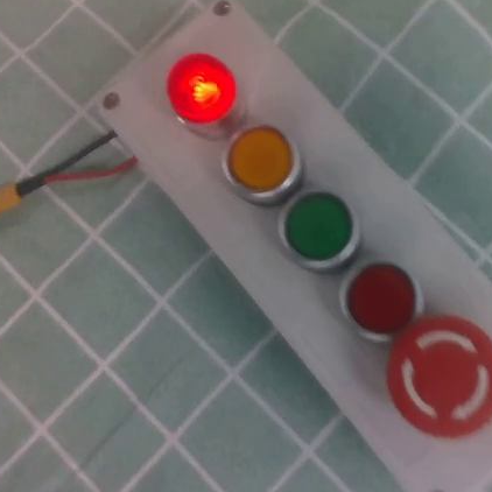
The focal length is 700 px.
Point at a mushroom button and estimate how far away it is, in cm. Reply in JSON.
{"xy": [445, 375], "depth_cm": 23.5}
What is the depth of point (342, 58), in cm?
34.9
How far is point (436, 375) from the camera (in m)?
0.235
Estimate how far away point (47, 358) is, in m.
0.335
